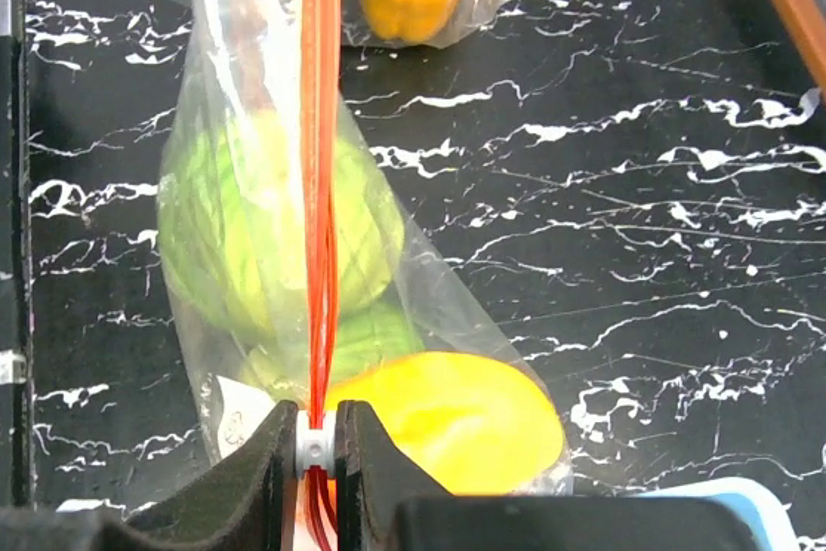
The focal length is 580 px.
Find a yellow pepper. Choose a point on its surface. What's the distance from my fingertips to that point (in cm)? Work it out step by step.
Where the fingertips would meet: at (321, 410), depth ≈ 14.9 cm
Yellow pepper: at (409, 12), depth ≈ 35.6 cm
Forward = object depth − fingertip depth = 35.6 − 14.9 = 20.7 cm
Right of the fingertips ≈ 4.2 cm
Down from the fingertips ≈ -22.1 cm
Straight-line distance = √(forward² + right² + down²) = √(20.7² + 4.2² + (-22.1)²) = 30.6 cm
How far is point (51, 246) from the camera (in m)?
0.37
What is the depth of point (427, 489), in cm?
8.6
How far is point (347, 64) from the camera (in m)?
0.40
